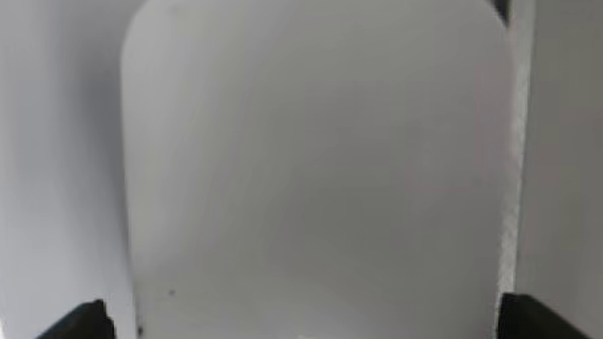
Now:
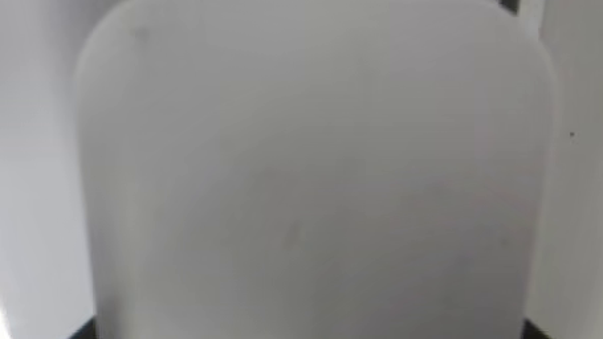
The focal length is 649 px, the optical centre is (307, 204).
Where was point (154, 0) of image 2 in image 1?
moved
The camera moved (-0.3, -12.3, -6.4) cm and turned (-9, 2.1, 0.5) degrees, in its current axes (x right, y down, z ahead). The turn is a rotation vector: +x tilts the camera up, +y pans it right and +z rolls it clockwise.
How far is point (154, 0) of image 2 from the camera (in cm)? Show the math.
Match in image 1: it moved, so can't triangulate
Depth ≈ 7.7 cm
